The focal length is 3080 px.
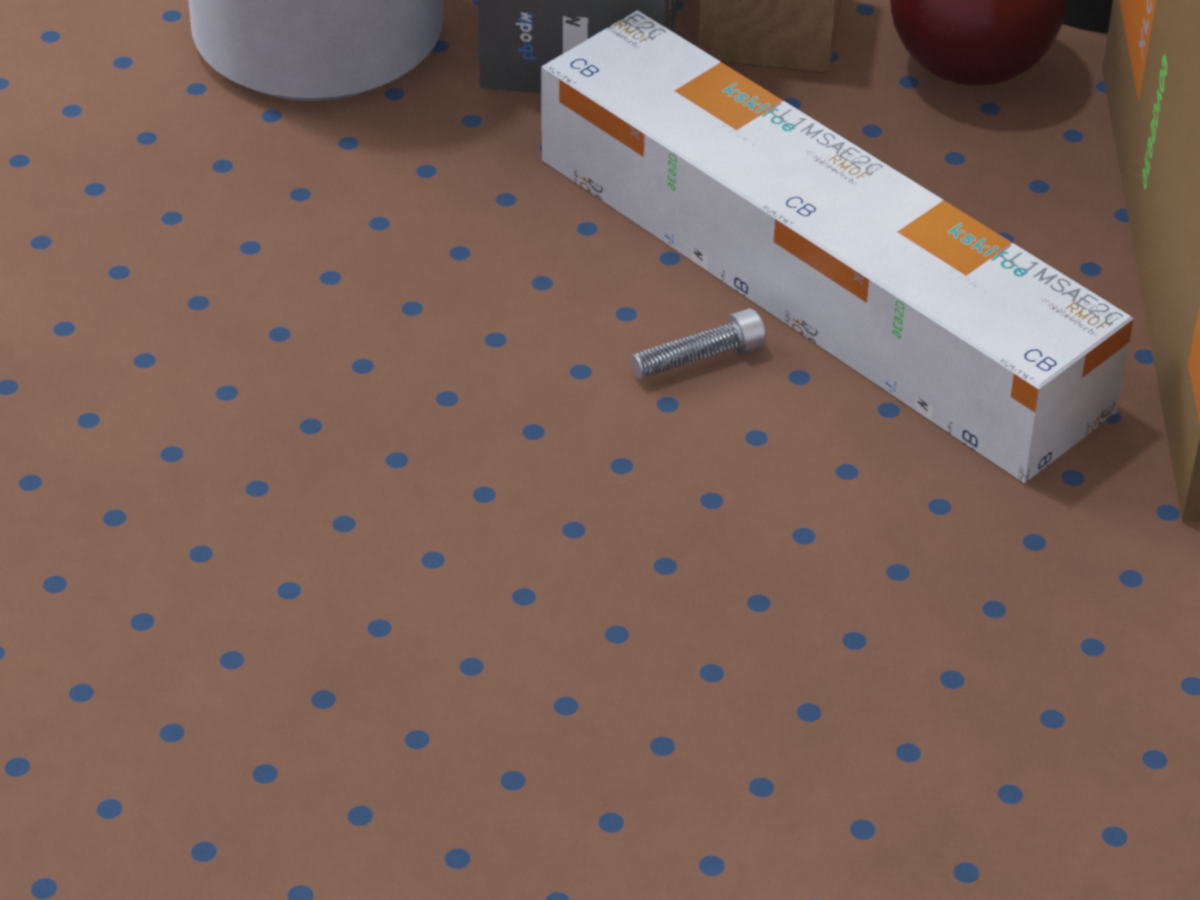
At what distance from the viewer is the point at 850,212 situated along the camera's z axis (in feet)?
2.956

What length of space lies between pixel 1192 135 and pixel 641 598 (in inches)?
7.91

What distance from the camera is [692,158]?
3.011ft

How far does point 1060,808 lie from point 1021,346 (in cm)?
13.9

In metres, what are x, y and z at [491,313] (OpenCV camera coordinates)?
(-0.033, -0.041, 0.926)

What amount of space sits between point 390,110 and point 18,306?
0.471ft

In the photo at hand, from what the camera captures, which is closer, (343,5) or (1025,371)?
(1025,371)

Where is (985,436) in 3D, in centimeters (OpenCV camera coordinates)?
(11.0, -0.4, 87.9)

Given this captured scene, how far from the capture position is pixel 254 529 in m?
0.861

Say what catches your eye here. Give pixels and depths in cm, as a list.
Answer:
- bolt (703, 345): 90.4 cm

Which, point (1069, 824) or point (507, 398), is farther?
point (507, 398)

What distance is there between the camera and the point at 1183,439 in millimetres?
866

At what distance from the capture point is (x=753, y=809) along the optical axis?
0.793 m

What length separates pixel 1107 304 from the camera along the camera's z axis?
874 mm

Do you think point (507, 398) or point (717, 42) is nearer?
point (507, 398)

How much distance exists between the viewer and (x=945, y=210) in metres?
0.902

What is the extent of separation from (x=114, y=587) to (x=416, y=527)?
0.085 m

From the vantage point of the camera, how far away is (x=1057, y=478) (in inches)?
34.61
